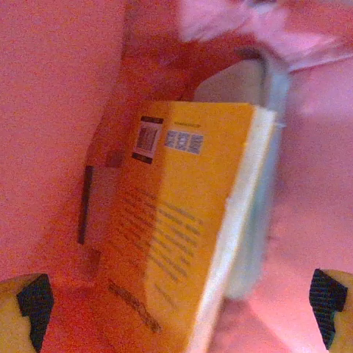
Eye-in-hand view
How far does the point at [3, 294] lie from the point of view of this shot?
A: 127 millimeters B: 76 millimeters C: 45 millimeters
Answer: B
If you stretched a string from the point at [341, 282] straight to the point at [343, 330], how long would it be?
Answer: 13 millimeters
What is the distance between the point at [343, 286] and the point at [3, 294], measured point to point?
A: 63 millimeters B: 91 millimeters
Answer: B
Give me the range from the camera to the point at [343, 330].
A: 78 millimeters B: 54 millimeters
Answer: A
